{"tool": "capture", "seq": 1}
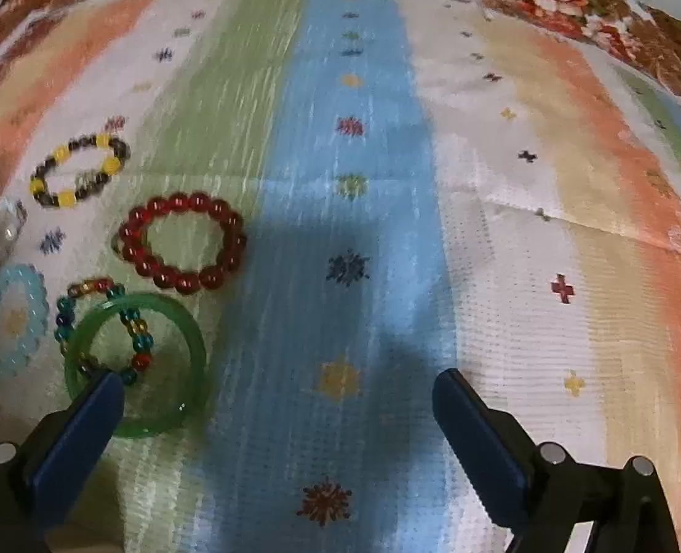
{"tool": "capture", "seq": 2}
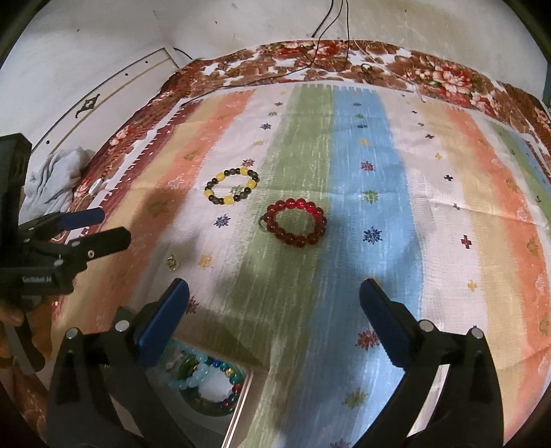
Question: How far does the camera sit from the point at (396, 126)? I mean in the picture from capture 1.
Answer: 26.7 cm

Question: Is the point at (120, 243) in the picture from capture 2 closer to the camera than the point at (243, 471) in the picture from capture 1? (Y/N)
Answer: Y

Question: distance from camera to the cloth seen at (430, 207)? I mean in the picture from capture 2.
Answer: 22.8 cm

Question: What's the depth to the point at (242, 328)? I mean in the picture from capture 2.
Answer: 19.4 cm

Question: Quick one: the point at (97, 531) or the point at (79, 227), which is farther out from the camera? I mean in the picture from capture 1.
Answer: the point at (79, 227)

